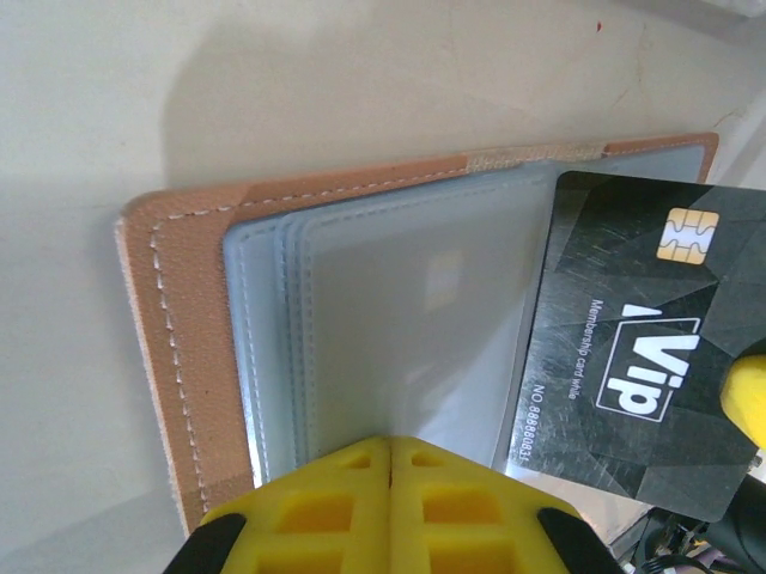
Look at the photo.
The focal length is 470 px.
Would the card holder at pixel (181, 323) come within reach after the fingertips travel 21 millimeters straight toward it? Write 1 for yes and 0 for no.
0
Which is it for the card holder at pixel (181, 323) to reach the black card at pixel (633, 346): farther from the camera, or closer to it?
farther
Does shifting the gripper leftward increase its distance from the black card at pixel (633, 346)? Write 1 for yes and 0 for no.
1
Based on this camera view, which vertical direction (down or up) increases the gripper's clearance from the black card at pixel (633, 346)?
down
